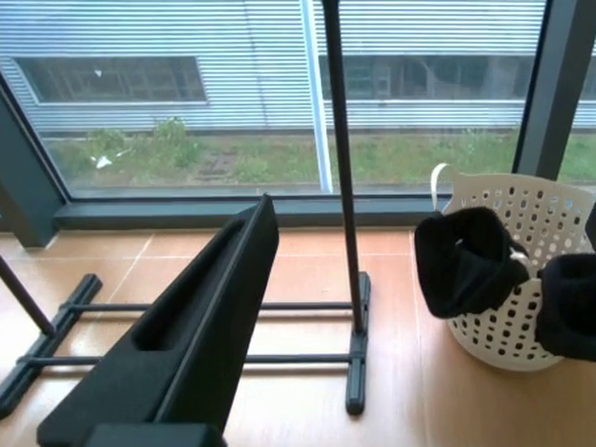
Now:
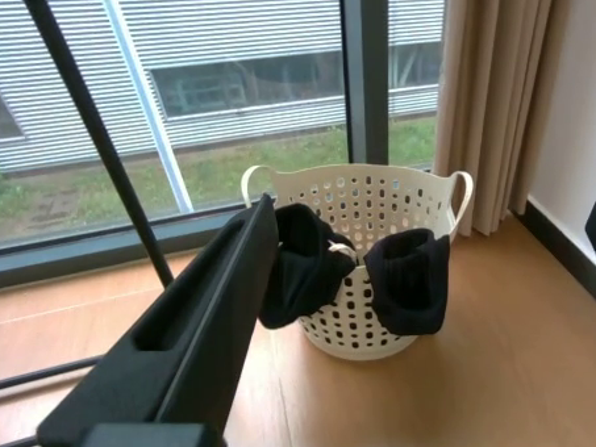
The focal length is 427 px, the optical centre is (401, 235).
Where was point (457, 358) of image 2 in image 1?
out of view
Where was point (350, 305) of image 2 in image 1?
[511, 313]
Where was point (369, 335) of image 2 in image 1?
[518, 346]
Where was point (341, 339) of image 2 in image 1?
[489, 343]
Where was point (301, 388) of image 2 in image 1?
[444, 383]
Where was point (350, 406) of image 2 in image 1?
[491, 413]
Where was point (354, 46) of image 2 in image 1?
[547, 54]
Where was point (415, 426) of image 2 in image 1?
out of view
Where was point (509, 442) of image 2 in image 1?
out of view
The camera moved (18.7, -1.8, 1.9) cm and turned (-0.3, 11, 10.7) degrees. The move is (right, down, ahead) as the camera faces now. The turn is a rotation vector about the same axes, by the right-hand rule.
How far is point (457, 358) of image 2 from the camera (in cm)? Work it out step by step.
Match in image 1: out of view, so can't triangulate
Depth ≈ 99.1 cm
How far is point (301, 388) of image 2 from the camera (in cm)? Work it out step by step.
Match in image 1: (444, 383)
Lens distortion: small
With the camera's turn undone = (444, 383) rotated by (0.3, -11, -10.7) degrees = (389, 377)
Disparity in x = 389 − 301 = 88 px
Pixels from centre = 389 − 401 = -12 px
Depth = (focal length × move right − pixels from centre × move ahead) ÷ disparity = (427 × 18.7 − (-12) × 1.9) ÷ 88 = (7984.9 − (-22.8)) ÷ 88 = 8007.7 ÷ 88 = 91.0 cm
